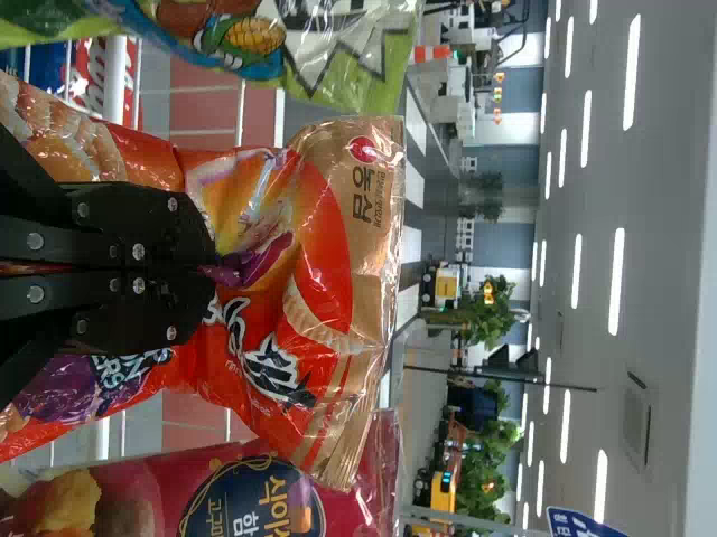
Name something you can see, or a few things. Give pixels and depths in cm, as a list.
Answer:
- orange bag (326,263): 15.0 cm

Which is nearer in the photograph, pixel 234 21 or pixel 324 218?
pixel 324 218

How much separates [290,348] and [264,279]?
2.6 cm

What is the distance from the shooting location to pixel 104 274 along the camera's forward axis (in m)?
0.120

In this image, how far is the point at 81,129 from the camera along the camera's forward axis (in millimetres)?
185

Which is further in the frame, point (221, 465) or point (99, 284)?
point (221, 465)

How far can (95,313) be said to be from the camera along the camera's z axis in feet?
0.389

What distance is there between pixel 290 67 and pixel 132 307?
149mm

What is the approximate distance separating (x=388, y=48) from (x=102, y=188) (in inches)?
6.58

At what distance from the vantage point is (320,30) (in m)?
0.217

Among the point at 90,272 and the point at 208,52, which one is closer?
the point at 90,272

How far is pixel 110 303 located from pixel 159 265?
0.86 inches

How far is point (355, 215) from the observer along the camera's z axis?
0.505 ft

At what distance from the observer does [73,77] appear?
0.937ft

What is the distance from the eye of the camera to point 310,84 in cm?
22.9

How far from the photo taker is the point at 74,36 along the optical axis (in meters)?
0.242

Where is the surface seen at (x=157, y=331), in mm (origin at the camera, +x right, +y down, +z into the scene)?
(-66, 21, 142)

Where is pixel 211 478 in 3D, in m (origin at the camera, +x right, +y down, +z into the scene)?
(-0.075, 0.105, 0.217)
